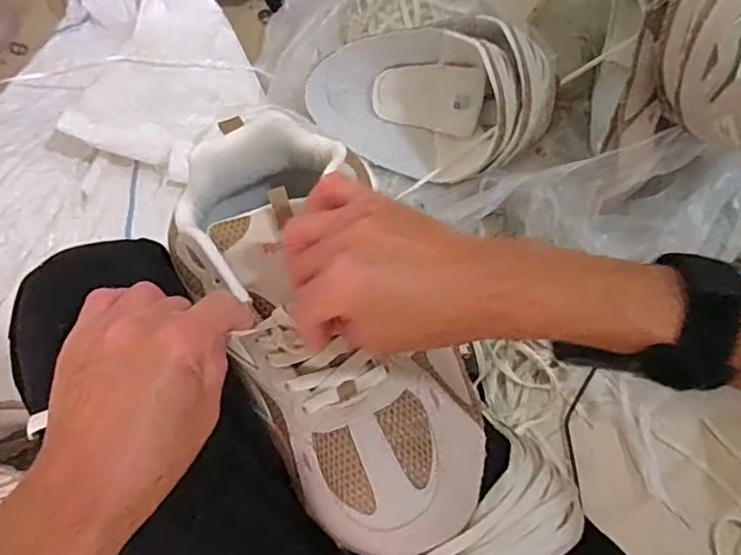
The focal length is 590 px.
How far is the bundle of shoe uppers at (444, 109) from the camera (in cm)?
68.7
